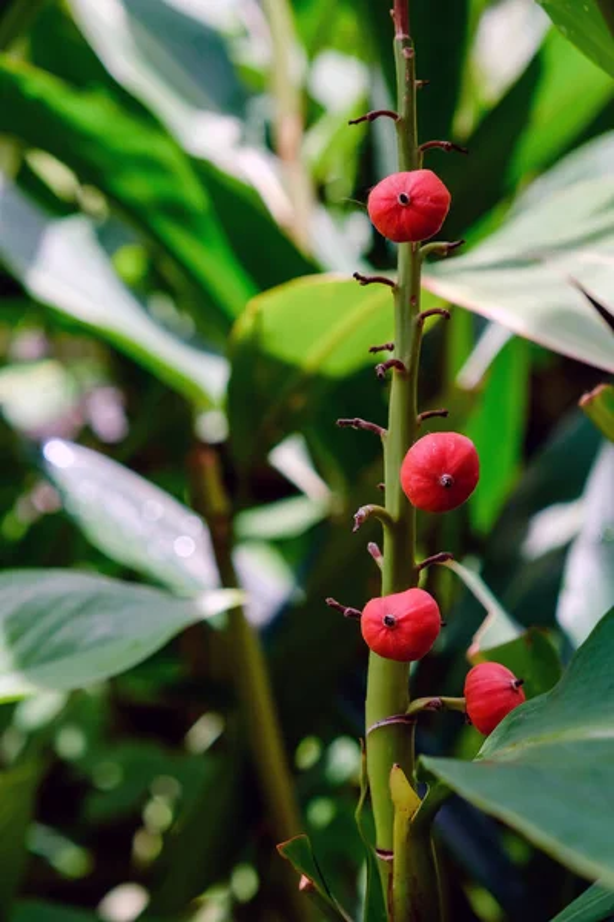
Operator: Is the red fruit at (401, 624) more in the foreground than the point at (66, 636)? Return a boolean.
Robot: true
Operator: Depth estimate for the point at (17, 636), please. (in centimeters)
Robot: 49.9 centimeters
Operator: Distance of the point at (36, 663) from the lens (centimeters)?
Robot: 49.0 centimeters
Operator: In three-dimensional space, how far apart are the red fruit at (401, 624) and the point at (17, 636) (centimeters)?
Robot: 16.4 centimeters
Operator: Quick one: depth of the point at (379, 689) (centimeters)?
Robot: 40.5 centimeters
